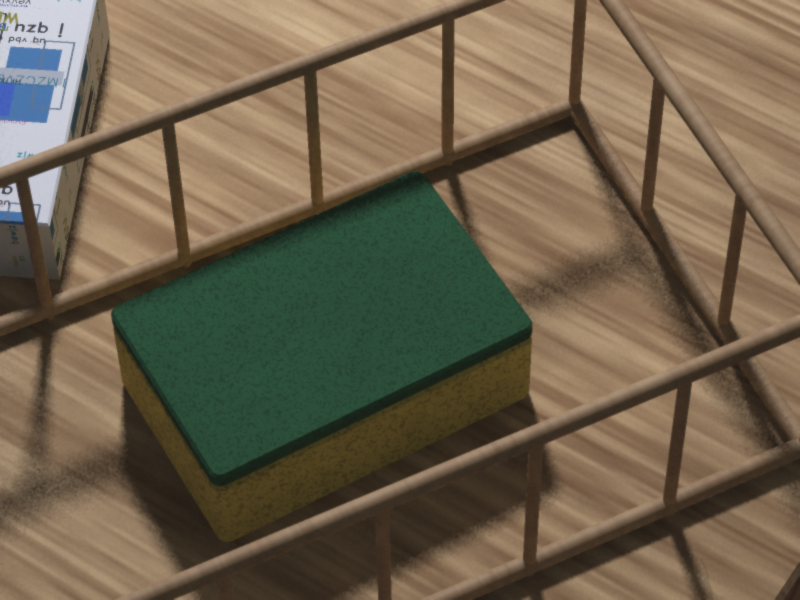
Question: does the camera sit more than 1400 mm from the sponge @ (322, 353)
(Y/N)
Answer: N

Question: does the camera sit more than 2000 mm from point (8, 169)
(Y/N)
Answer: N

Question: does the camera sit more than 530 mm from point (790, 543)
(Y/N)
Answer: Y

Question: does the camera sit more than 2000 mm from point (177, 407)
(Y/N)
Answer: N

